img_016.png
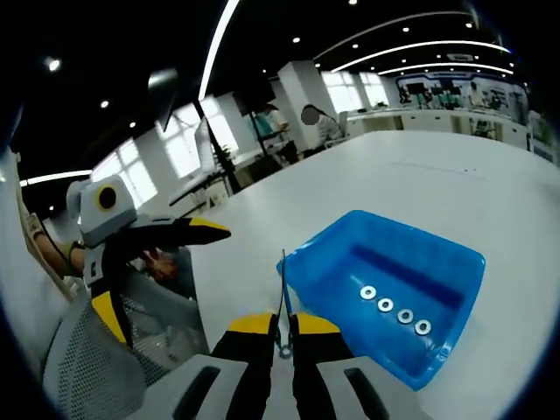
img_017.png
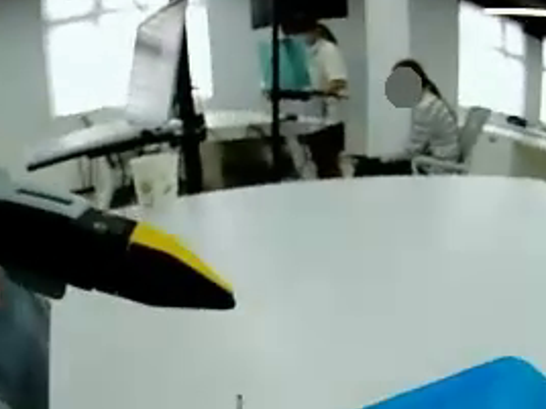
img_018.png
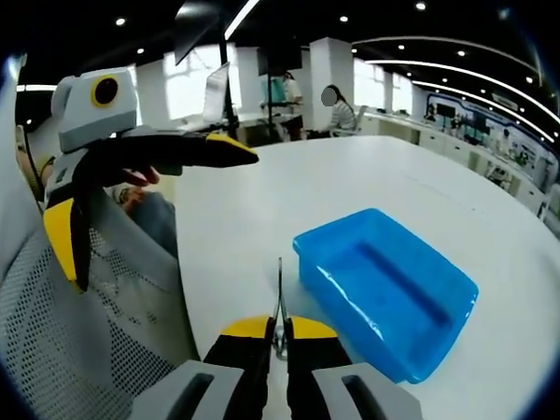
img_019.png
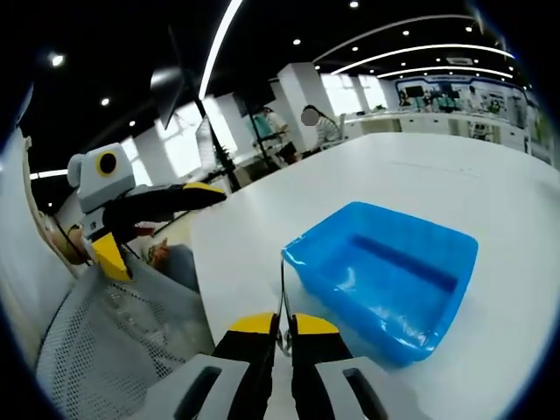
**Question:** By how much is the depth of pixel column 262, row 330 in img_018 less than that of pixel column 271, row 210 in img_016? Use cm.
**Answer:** 36.5 centimetres

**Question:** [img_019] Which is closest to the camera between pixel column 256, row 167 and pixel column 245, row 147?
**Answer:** Pixel column 256, row 167

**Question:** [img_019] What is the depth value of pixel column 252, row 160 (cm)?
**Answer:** 203.0 centimetres

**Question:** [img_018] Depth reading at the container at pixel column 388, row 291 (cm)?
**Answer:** 17.7 centimetres

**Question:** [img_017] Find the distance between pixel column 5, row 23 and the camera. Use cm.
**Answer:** 321.6 centimetres

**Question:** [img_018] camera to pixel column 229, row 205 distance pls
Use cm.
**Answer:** 35.3 centimetres

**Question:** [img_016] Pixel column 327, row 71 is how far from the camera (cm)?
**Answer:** 367.9 centimetres

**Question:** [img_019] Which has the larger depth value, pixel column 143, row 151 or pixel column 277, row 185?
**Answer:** Pixel column 143, row 151

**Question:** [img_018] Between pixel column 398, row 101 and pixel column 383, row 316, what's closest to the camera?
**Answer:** Pixel column 383, row 316

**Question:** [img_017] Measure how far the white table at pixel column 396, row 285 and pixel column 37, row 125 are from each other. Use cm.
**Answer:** 395.6 centimetres

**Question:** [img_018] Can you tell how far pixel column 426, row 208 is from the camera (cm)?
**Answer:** 32.0 centimetres

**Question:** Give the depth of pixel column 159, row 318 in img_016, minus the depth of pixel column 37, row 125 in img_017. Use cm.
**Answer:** -335.5 centimetres

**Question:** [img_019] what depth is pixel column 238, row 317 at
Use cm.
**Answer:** 19.6 centimetres

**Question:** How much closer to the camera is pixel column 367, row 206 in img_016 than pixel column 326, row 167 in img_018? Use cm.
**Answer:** 20.0 centimetres

